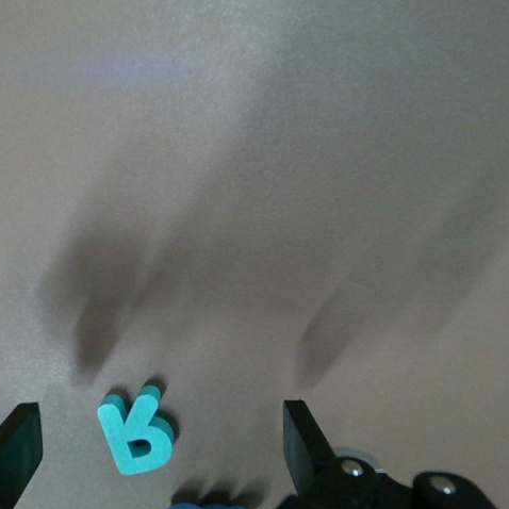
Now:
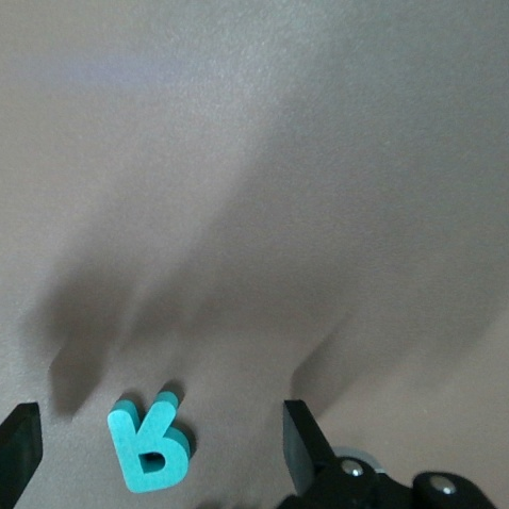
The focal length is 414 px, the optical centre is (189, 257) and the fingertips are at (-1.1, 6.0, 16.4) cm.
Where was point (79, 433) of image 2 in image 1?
[73, 425]
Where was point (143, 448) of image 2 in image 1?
[131, 436]
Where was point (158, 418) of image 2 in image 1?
[142, 409]
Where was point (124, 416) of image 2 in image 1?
[112, 410]
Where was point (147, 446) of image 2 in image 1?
[134, 434]
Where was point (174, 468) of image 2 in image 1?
[159, 452]
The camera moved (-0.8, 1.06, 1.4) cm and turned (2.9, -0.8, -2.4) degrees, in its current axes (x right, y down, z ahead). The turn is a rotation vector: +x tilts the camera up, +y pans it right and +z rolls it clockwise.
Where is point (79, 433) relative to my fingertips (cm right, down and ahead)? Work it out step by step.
In image 1: (73, 425)
Lens distortion: small
Without the rotation = (73, 425) rotated by (-2.9, 0.8, 2.4) degrees = (69, 444)
Parallax in y = 444 − 433 = 11 px
Pixels from centre = 444 − 257 = 187 px
Depth = (focal length × move down − pixels from centre × move ahead) ÷ parallax = (414 × 1.06 − 187 × 1.4) ÷ 11 = (438.84 − 261.8) ÷ 11 = 177.04 ÷ 11 = 16.1 cm
Right of the camera = (x − centre x) × depth ÷ focal length = (79 − 189) × 16.1 ÷ 414 = -4.3 cm
Down from the camera = (y − centre y) × depth ÷ focal length = (433 − 257) × 16.1 ÷ 414 = 6.8 cm
From the fingertips = (right, down, depth) − fingertips = (-4.3, 6.8, 16.1) − (-1.1, 6.0, 16.4) = (-3.2, 0.8, -0.3) cm
Is that point where the fingertips would close? maybe
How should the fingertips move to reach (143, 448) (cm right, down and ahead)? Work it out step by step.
In image 1: (131, 436)
Lens distortion: small, but the parallax is too slight for a reliable depth
Depth ≈ 14.8 cm
Right of the camera = (x − centre x) × depth ÷ focal length = (143 − 189) × 14.8 ÷ 414 = -1.6 cm
Down from the camera = (y − centre y) × depth ÷ focal length = (448 − 257) × 14.8 ÷ 414 = 6.8 cm
From the fingertips = (right, down, depth) − fingertips = (-1.6, 6.8, 14.8) − (-1.1, 6.0, 16.4) = (-0.5, 0.8, -1.6) cm
Is that point where the fingertips would close? yes
